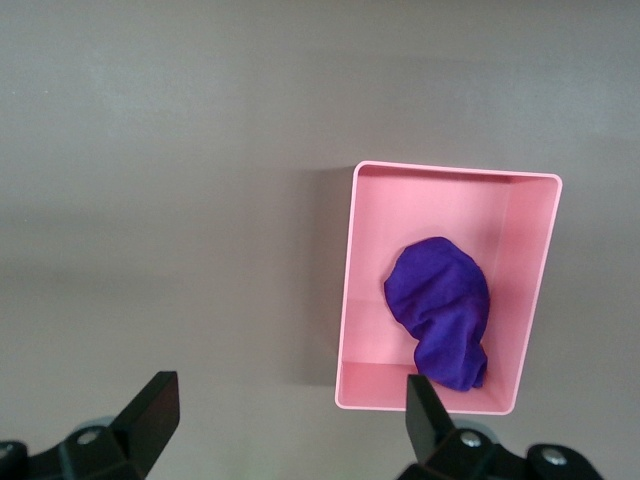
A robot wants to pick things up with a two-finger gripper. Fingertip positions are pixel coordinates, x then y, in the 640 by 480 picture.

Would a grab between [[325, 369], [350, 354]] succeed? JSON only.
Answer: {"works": true}

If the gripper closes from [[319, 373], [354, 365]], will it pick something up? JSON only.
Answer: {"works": true}

